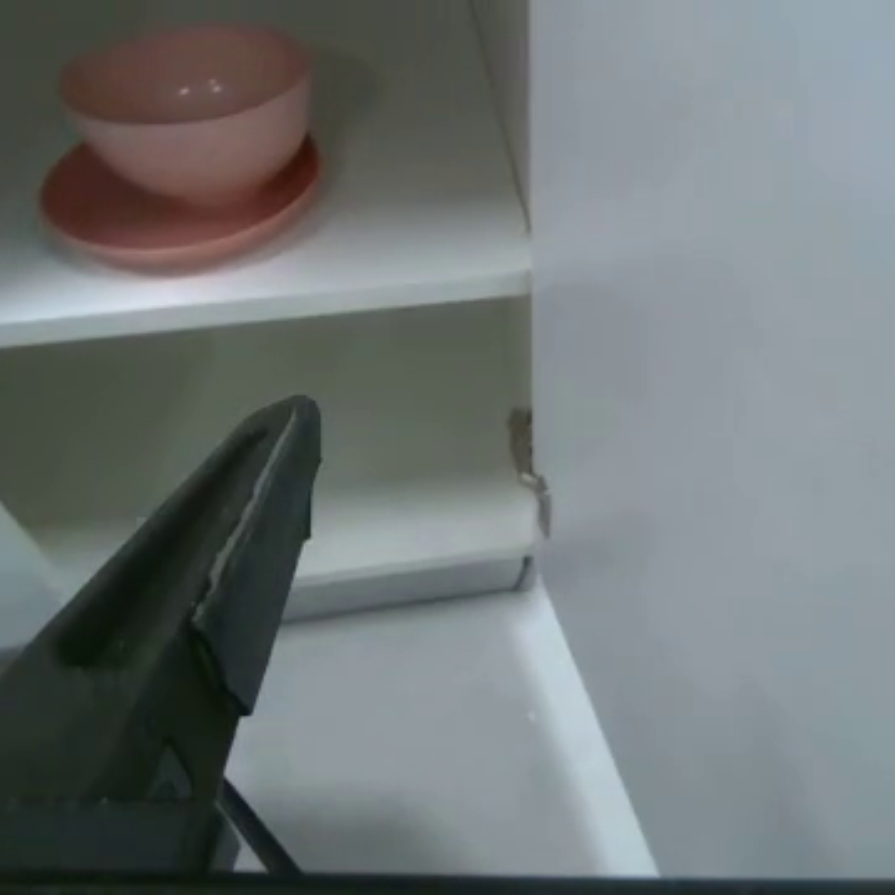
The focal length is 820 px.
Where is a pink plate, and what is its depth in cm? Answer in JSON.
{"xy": [152, 234], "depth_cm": 49.0}
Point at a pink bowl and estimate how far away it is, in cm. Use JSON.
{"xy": [185, 98], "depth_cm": 54.4}
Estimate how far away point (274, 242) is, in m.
0.51
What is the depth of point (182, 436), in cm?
77.9
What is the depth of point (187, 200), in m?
0.50
